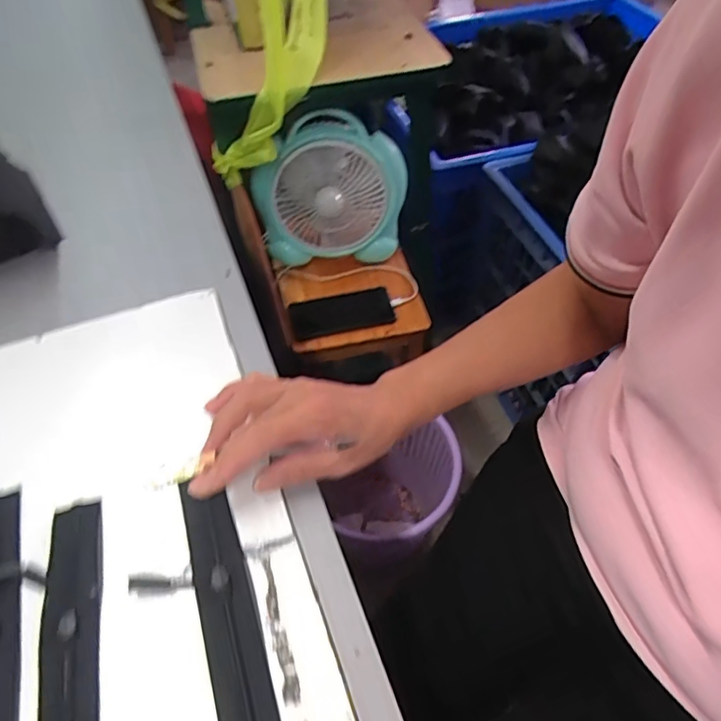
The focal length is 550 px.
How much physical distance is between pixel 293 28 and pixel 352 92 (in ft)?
0.386

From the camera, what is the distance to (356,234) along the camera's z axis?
3.039ft

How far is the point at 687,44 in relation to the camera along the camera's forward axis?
244 millimetres

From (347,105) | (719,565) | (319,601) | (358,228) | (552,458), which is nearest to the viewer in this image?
(719,565)

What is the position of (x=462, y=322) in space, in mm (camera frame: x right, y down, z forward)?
(223, -83, 1208)

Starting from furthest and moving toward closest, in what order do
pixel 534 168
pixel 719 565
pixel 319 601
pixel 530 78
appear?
pixel 530 78 > pixel 534 168 > pixel 319 601 > pixel 719 565

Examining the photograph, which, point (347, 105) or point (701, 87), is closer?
point (701, 87)

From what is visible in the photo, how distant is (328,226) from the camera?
909mm

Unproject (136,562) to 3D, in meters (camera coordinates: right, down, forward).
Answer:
(-0.140, 0.126, 0.346)

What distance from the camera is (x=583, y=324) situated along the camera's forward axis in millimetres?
459

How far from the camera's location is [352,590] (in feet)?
1.140

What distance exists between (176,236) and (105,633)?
1.244 ft

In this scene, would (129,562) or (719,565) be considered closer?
(719,565)

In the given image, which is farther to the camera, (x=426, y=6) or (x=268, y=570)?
(x=426, y=6)

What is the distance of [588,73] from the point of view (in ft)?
4.538

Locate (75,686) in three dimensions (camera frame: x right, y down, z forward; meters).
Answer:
(-0.157, 0.180, 0.305)

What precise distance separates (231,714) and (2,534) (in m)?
0.192

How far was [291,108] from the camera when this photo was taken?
29.47 inches

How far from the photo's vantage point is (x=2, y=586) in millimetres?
338

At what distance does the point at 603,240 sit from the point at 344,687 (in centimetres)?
30.0

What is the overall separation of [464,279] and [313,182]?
0.420 m

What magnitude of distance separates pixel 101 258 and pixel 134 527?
0.320 metres

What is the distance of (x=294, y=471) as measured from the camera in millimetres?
375
